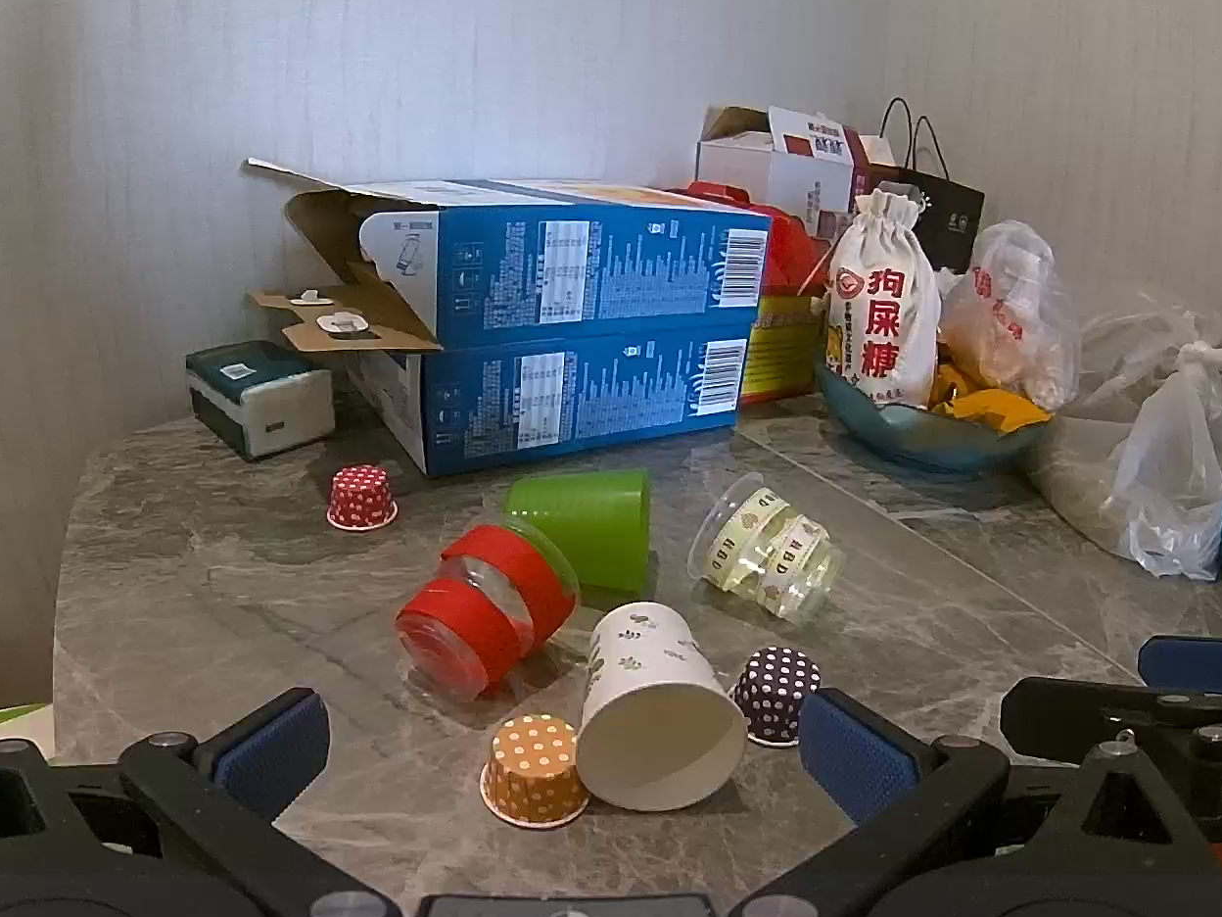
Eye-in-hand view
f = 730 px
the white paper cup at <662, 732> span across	65 millimetres
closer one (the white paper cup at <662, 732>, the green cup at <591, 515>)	The white paper cup
